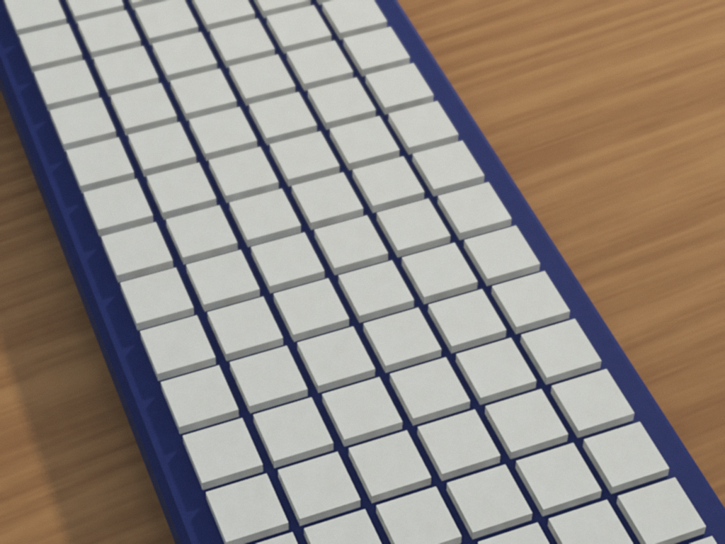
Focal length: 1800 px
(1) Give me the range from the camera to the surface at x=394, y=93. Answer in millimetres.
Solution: 550 mm.
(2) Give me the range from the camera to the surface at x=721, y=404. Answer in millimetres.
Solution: 489 mm.
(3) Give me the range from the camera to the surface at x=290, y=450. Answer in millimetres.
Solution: 456 mm.
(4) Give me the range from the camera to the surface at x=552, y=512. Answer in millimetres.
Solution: 447 mm.
